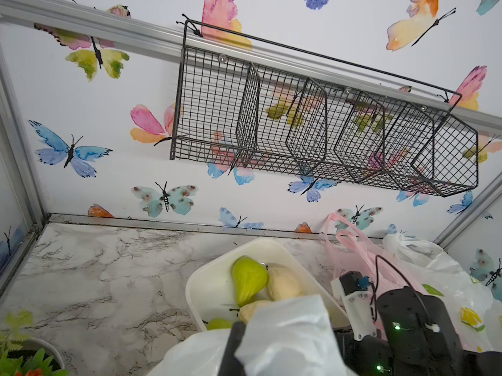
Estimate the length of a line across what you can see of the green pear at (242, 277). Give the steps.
True span ≈ 6.8 cm
Edge pixels: (232, 266), (257, 292)
Span in the image = √((257 − 232)² + (292 − 266)²) = 36 px
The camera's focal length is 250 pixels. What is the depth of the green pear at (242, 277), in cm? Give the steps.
Distance from the camera = focal length × true span ÷ span in the image = 250 × 6.8 ÷ 36 = 47.2 cm
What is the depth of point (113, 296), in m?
0.469
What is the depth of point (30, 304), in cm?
42.6
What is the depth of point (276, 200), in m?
0.664
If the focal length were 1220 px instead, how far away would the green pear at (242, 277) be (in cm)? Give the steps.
Distance from the camera = focal length × true span ÷ span in the image = 1220 × 6.8 ÷ 36 = 230.4 cm
